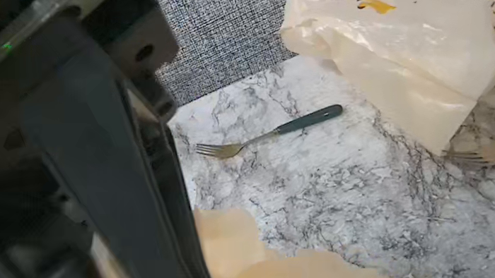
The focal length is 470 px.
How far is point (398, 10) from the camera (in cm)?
50.0
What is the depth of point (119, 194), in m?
0.101
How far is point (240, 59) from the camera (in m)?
0.835
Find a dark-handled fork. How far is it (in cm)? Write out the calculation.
Pixel: (221, 152)
Edge pixels: (201, 154), (341, 113)
Size in the image = √((341 − 201)² + (154 − 113)²) = 146 px
True size ≈ 19.4 cm
Distance from the camera = focal length × true size ÷ size in the image = 470 × 19.4 ÷ 146 = 62.5 cm
